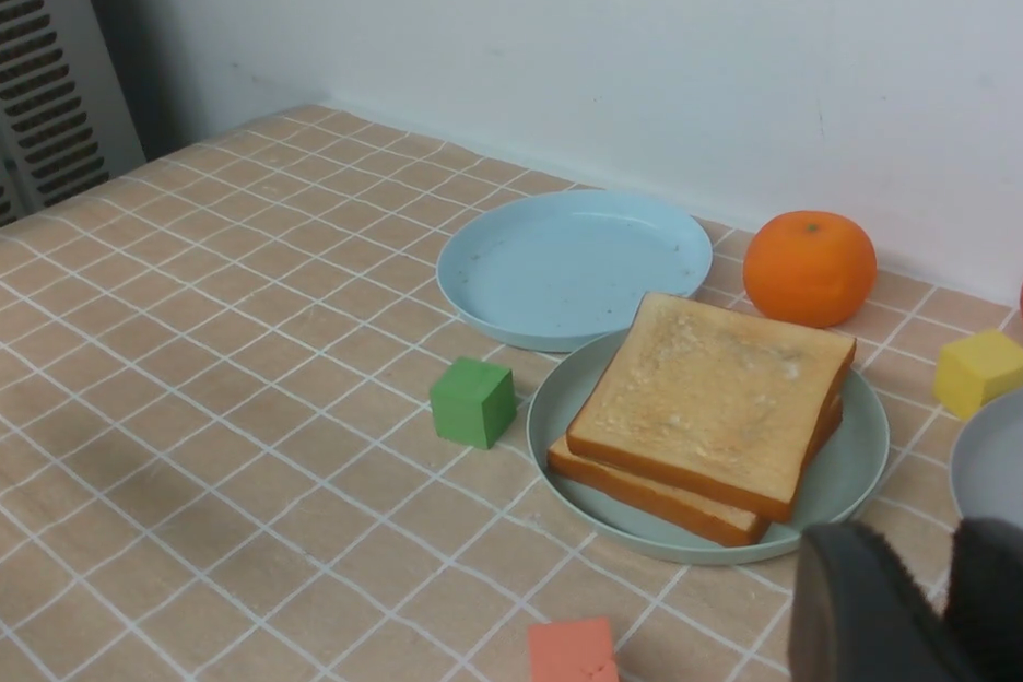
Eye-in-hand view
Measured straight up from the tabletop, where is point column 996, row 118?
11.0 cm
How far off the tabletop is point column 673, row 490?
1.8 cm
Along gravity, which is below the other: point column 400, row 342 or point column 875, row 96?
point column 400, row 342
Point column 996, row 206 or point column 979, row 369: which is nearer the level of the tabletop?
point column 979, row 369
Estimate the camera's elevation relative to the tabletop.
37.0 cm
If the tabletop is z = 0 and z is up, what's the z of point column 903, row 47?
14.1 cm
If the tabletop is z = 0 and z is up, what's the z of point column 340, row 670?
0.0 cm
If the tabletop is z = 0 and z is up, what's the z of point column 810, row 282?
3.8 cm
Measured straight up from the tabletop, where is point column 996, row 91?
12.5 cm
